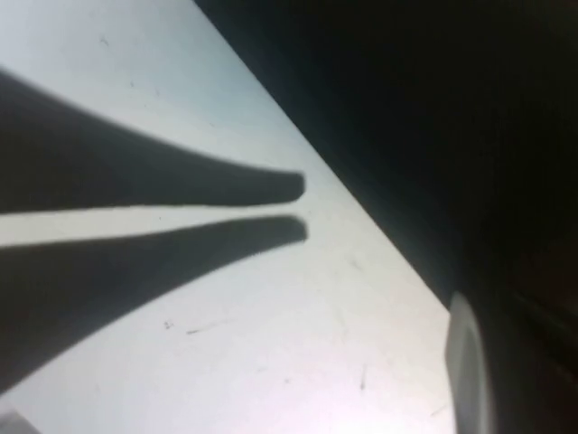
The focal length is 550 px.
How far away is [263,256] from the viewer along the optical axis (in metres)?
0.19

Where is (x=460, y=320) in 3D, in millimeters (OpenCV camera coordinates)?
(36, 19, 116)

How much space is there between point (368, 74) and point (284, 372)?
0.11m

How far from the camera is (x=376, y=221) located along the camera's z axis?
0.559ft

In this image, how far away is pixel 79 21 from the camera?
188 mm

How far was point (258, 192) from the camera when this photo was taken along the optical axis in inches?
7.18

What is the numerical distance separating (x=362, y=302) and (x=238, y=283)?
1.83 inches

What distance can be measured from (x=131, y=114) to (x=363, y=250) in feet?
0.30

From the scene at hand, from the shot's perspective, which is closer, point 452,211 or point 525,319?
point 525,319

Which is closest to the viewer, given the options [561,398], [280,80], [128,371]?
[561,398]

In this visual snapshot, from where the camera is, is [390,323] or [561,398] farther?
[390,323]

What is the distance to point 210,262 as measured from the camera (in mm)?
202

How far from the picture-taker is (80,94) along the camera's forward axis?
0.647 feet

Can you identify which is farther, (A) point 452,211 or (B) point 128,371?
(B) point 128,371

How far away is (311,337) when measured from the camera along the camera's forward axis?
7.68 inches

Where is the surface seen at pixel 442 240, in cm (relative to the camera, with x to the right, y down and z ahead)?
(4.6, 0.4, 16.2)

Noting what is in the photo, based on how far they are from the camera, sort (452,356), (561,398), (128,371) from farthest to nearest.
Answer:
(128,371), (452,356), (561,398)

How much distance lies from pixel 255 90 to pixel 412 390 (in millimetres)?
111

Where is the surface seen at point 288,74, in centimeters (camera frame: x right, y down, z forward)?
(0.0, -4.6, 16.2)

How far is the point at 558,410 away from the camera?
2.72 inches

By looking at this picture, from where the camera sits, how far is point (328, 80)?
0.514 ft

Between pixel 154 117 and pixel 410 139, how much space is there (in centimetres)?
8.8
